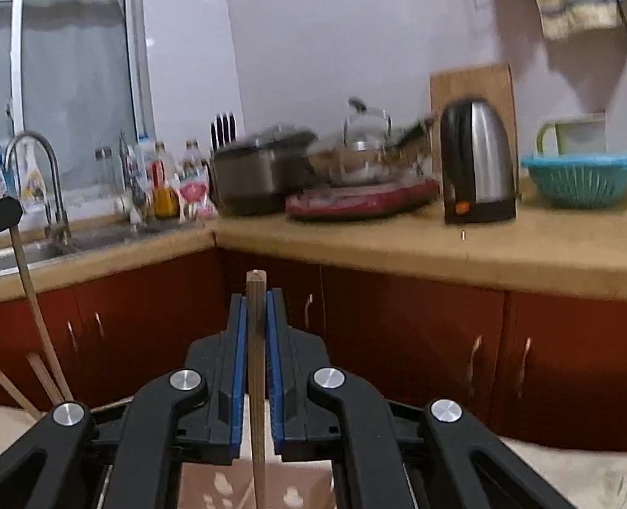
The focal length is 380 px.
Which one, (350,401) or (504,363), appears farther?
(504,363)

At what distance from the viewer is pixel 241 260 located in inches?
35.42

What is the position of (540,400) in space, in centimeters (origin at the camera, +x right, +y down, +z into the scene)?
(34.6, 22.4, 46.4)

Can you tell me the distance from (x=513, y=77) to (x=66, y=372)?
1.317 metres

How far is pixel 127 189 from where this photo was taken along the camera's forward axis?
3.922 feet

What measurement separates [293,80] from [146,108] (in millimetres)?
616

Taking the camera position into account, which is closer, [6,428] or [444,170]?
[6,428]

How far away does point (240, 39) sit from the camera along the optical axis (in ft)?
4.954

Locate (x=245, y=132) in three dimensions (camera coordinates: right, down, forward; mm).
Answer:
(-303, -556, 1640)

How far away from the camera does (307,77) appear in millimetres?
1323

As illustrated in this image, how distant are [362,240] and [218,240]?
0.426 meters

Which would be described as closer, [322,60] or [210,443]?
[210,443]

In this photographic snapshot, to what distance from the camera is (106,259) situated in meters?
0.743

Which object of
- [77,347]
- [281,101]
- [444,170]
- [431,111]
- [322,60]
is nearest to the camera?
[444,170]

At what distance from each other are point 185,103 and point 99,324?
104.9cm

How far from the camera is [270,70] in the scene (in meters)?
1.443

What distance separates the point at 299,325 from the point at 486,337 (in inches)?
16.24

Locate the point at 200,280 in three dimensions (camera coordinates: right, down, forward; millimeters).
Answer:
(-285, 69, 932)

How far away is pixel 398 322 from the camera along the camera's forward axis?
1.996ft

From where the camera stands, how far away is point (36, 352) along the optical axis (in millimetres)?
633

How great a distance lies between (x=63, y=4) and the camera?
1.114m

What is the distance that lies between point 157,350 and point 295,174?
0.598 m

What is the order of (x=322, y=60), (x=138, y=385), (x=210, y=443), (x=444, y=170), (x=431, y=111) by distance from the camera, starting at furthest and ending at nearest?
(x=322, y=60), (x=431, y=111), (x=138, y=385), (x=444, y=170), (x=210, y=443)
